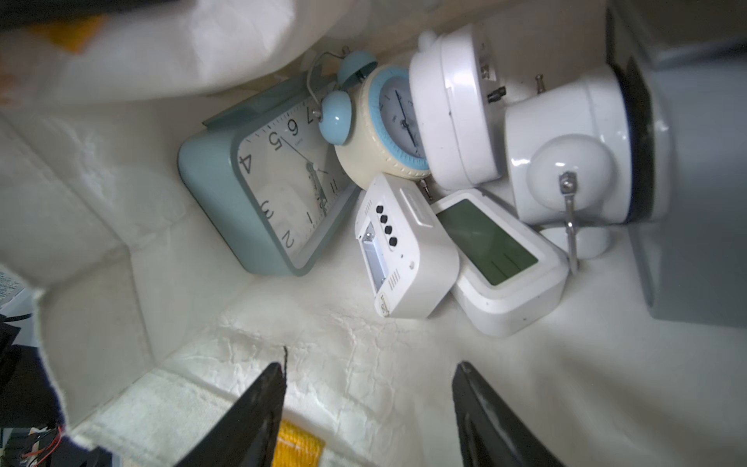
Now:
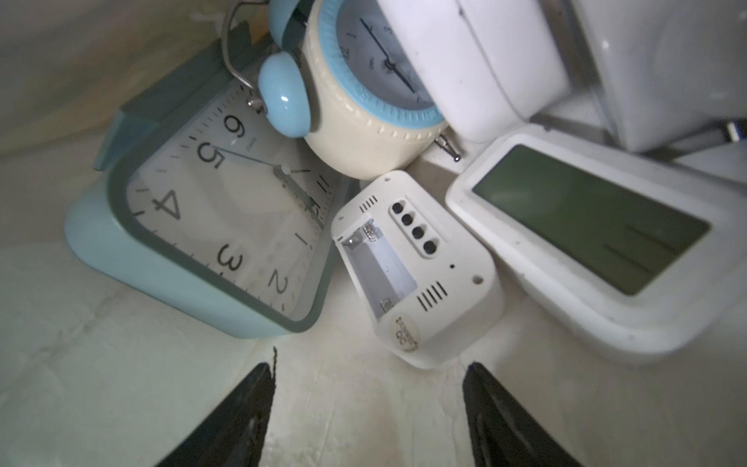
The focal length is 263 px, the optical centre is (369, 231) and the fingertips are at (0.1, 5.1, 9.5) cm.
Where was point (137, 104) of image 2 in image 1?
[254, 99]
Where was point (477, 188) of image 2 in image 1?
[438, 215]
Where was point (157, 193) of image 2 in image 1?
[242, 154]
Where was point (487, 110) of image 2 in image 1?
[453, 170]
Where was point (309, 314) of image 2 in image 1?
[304, 268]
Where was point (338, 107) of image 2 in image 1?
[367, 136]
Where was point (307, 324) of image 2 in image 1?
[302, 273]
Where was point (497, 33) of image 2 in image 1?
[465, 133]
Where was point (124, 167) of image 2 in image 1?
[242, 132]
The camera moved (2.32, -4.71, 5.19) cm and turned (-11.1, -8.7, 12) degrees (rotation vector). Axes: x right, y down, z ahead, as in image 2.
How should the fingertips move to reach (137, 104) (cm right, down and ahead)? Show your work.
Same point in image 1: (254, 99)
Lens distortion: small
Corrected for the turn = (254, 99) rotated by (11.1, 8.7, -12) degrees = (258, 65)
Parallax in x = 258 − 137 = 121 px
Pixels from centre = 258 − 369 = -111 px
Depth = (focal length × move right − pixels from centre × move ahead) ÷ parallax = (263 × 2.32 − (-111) × 5.19) ÷ 121 = (610.16 − (-576.09)) ÷ 121 = 1186.25 ÷ 121 = 9.8 cm
Right of the camera ≈ -8.7 cm
Down from the camera ≈ -4.4 cm
Offset = (right, down, depth) − fingertips = (-8.7, -4.4, 9.8) − (0.1, 5.1, 9.5) = (-8.8, -9.5, 0.3) cm
Between the fingers? no
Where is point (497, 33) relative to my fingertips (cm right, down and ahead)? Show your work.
Same point in image 1: (465, 133)
Lens distortion: small, but non-square pixels can throw off triangulation
Depth by eye ≈ 7.8 cm
Right of the camera ≈ 3.8 cm
Down from the camera ≈ -5.5 cm
Offset = (right, down, depth) − fingertips = (3.8, -5.5, 7.8) − (0.1, 5.1, 9.5) = (3.7, -10.6, -1.7) cm
Between the fingers? no
